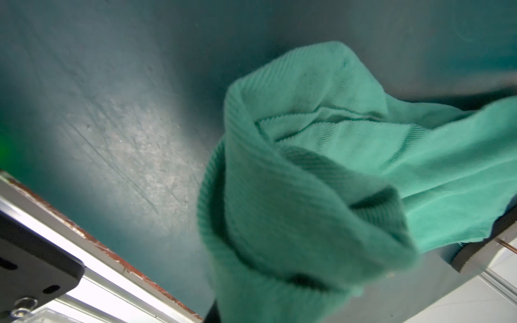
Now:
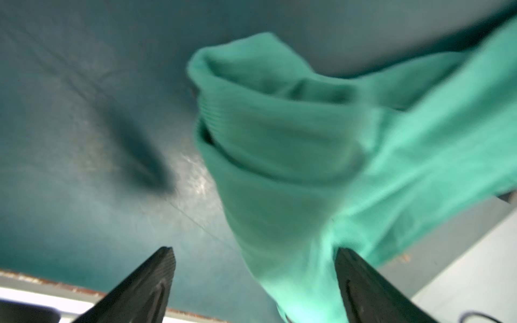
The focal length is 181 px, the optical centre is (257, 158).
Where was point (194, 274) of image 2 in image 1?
[199, 264]
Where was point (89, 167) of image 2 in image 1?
[168, 159]
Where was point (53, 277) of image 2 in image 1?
[100, 235]
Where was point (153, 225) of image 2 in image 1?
[189, 213]
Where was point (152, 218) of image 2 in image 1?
[191, 207]
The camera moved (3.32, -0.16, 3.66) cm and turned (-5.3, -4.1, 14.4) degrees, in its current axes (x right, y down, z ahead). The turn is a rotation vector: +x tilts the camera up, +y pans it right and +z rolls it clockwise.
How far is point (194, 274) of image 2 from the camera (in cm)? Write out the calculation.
Match in image 1: (199, 264)
Lens distortion: small, but non-square pixels can throw off triangulation
Estimated depth: about 14.9 cm
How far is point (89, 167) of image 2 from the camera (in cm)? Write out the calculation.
Match in image 1: (168, 159)
Lens distortion: small
Corrected for the turn = (168, 159) rotated by (5.3, 4.1, -14.4) degrees = (184, 162)
Parallax in x = 184 - 89 = 95 px
Pixels from centre = 184 - 257 = -73 px
Depth = (focal length * move right - pixels from centre * move ahead) / parallax = (181 * 3.32 - (-73) * 3.66) / 95 = (600.92 - (-267.18)) / 95 = 868.1 / 95 = 9.1 cm
